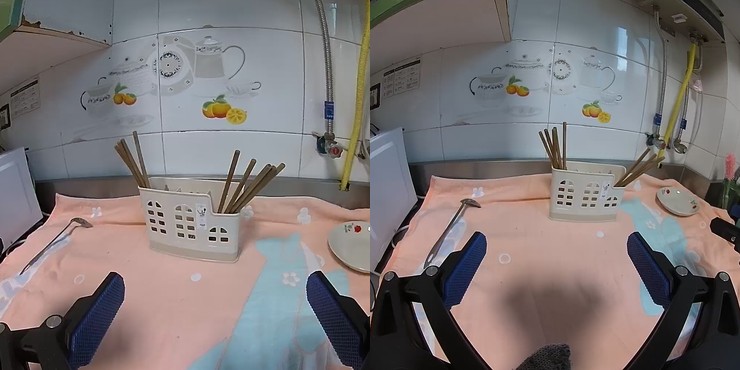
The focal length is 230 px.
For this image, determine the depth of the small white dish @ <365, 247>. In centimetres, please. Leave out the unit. 36.7
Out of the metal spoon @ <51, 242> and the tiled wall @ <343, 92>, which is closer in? tiled wall
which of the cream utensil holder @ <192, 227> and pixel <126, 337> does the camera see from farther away cream utensil holder @ <192, 227>
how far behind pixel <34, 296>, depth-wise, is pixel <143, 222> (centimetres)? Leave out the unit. 23.0
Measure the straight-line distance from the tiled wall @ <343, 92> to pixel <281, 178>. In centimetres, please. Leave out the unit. 26.6
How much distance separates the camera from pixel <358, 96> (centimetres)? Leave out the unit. 35.7
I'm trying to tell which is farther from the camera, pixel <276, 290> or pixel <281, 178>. pixel <281, 178>
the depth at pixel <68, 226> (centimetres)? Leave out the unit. 53.0
